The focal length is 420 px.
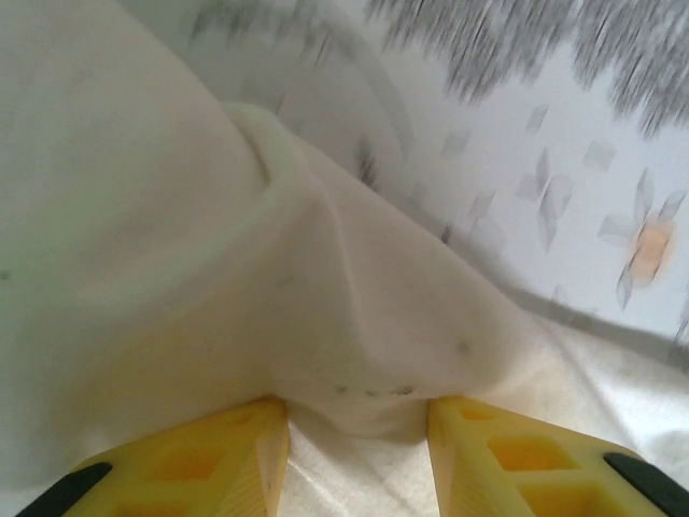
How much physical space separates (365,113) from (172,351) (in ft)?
0.213

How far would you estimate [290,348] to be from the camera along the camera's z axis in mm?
92

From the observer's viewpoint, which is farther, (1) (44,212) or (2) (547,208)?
(2) (547,208)

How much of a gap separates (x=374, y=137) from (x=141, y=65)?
0.049 m

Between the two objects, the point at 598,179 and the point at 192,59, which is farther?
the point at 598,179

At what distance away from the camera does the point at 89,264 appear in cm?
8.4

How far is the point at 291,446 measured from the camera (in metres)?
0.100

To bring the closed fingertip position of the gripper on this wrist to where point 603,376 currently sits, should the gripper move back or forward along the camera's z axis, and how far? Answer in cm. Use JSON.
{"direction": "forward", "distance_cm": 1.8}

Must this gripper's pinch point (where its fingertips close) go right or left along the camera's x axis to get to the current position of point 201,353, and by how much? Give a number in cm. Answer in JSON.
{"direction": "left", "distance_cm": 3.3}

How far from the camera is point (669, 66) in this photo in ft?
0.339

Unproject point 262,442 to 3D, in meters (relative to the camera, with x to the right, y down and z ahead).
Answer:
(-0.016, 0.033, 0.076)

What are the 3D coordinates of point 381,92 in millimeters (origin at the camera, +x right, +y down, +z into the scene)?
(7, -36, 91)

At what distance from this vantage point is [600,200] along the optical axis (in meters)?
0.105

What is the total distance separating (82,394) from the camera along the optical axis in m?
0.085

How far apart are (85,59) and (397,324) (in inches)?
3.31

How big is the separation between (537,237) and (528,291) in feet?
0.044

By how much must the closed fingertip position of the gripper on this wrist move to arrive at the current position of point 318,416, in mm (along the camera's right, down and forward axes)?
(-9, 2, 4)

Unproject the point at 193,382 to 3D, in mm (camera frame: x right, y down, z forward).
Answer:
(-33, 27, 90)

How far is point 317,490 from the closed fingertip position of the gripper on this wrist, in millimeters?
26

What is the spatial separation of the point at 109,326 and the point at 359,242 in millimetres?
55

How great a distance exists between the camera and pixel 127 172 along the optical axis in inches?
3.26

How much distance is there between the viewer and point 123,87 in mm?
82

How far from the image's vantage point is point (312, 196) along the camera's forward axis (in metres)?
0.089

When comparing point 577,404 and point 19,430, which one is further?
point 577,404
